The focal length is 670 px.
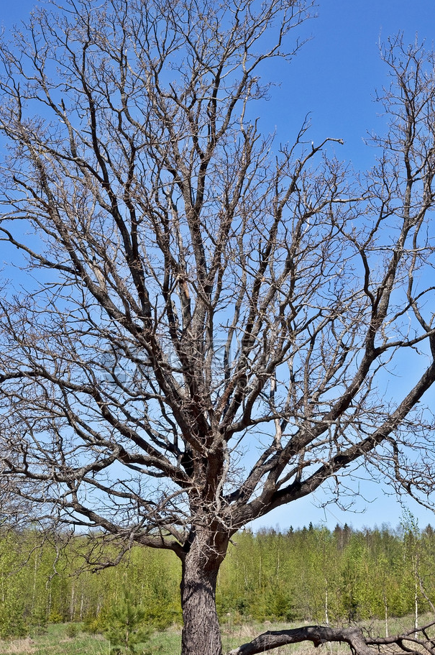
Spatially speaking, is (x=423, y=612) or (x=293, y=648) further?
(x=423, y=612)

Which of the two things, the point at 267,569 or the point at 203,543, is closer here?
the point at 203,543

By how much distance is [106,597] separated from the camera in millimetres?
28109

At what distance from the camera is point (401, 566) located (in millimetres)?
30420

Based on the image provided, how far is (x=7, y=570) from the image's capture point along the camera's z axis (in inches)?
557

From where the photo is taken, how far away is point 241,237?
36.6ft

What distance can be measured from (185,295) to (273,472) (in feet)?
11.4

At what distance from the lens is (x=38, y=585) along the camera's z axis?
28038 mm

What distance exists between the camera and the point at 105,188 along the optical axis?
36.2 ft

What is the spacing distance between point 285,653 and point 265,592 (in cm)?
1795

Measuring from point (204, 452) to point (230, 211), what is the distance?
4.02 metres

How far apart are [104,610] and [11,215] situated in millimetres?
19448

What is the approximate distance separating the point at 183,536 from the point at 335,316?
14.9 feet

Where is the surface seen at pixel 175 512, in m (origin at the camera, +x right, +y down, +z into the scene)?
(-0.60, 2.68, 9.63)

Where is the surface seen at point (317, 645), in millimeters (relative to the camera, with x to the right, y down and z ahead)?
(1725, 5480, 11441)

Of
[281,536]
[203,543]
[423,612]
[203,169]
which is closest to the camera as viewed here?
[203,543]

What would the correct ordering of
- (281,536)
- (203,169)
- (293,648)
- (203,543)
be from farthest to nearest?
(281,536) > (293,648) > (203,169) > (203,543)

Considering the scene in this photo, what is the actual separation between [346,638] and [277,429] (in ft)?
11.7

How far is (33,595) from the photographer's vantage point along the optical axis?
27187 millimetres

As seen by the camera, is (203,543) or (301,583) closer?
(203,543)

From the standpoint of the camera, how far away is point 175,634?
22.0 meters

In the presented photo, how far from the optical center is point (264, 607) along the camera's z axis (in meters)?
29.1

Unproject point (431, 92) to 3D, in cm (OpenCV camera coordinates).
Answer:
(363, -398, 1192)
